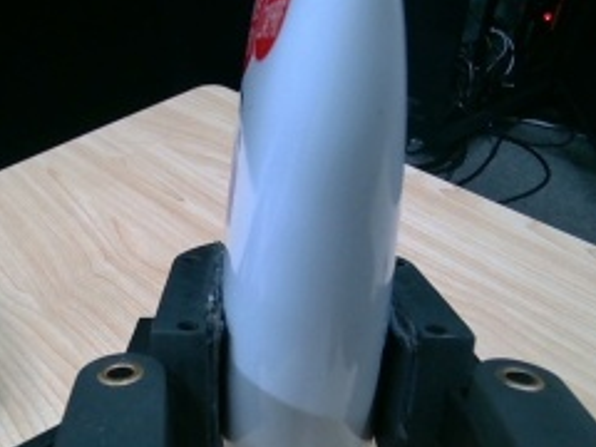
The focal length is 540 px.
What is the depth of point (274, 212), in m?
0.07
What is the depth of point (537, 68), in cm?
170.9
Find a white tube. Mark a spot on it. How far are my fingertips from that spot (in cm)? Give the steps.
Where the fingertips would meet: at (287, 304), depth ≈ 11.2 cm
White tube: at (314, 217), depth ≈ 6.5 cm
Ahead = object depth - fingertip depth = 6.5 - 11.2 = -4.7 cm
Right of the fingertips ≈ 0.0 cm
Down from the fingertips ≈ -1.3 cm
Distance = sqrt(ahead^2 + right^2 + down^2) = sqrt((-4.7)^2 + 0.0^2 + (-1.3)^2) = 4.9 cm
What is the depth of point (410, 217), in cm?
43.5
